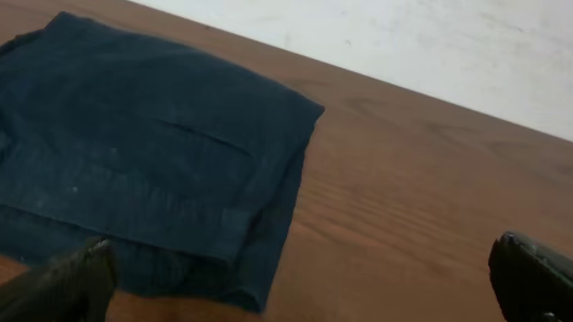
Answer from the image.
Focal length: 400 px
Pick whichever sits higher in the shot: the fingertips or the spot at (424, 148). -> The spot at (424, 148) is higher in the shot.
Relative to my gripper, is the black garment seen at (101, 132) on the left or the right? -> Left, judging by the image.
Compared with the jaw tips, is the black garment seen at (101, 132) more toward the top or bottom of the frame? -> The black garment seen at (101, 132) is nearer the top of the frame than the jaw tips.
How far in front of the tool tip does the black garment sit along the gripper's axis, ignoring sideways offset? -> Close to 0.176 m.
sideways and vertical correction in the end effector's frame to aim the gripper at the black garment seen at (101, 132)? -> Shift 0.144 m left and 0.063 m down.
